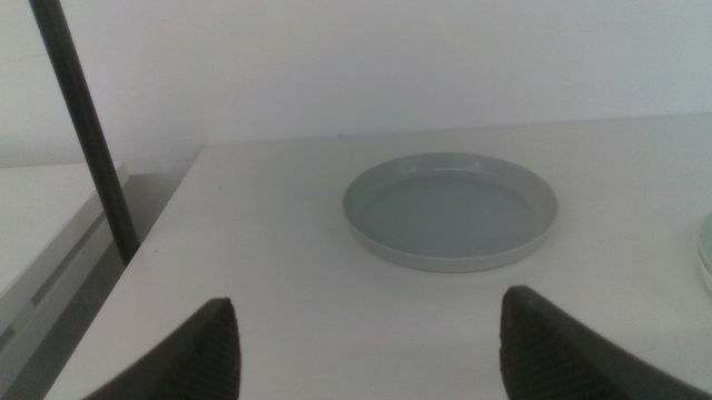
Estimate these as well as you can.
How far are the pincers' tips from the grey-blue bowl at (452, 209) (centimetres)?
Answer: Looks like 35.3cm.
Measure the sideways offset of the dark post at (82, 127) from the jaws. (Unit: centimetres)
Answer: Close to 21.6cm left.
